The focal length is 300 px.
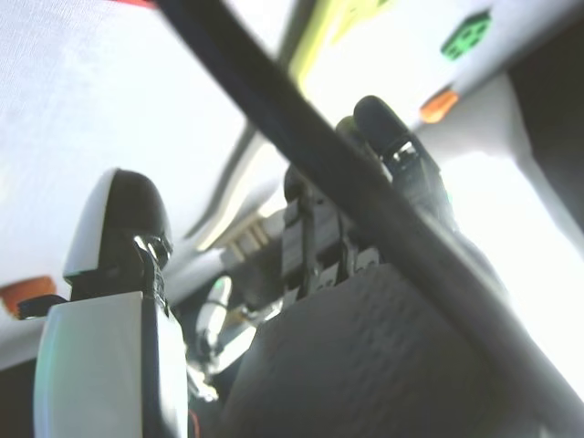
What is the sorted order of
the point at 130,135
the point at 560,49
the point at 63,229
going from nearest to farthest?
the point at 130,135, the point at 63,229, the point at 560,49

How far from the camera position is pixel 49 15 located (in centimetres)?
11.5

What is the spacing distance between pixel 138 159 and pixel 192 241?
0.232 m

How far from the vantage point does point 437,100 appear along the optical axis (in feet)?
1.402

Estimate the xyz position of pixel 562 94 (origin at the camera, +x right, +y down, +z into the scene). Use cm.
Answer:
(40.5, -22.5, 47.7)

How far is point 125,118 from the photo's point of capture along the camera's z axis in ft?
0.597

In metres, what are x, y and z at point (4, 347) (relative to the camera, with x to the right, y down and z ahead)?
(-0.433, 0.161, 0.407)

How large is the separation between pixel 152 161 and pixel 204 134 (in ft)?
0.146

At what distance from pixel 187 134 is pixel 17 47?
0.110 meters

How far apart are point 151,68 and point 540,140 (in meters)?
0.597

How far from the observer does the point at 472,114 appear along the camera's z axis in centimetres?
50.9

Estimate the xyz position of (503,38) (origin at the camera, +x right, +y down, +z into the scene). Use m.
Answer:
(0.236, -0.240, 0.366)

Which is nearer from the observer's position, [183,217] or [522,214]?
[183,217]

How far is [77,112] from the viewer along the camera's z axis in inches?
6.34

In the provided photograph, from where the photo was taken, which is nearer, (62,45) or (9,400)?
(62,45)

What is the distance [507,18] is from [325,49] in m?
0.274

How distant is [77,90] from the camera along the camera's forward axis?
0.491 ft

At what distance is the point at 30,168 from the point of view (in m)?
0.176

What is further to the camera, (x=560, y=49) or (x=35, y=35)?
(x=560, y=49)

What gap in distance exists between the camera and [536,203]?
506 mm

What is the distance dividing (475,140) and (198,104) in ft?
1.602

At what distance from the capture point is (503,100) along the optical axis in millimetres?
494

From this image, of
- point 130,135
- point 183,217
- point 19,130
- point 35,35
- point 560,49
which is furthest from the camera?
point 560,49
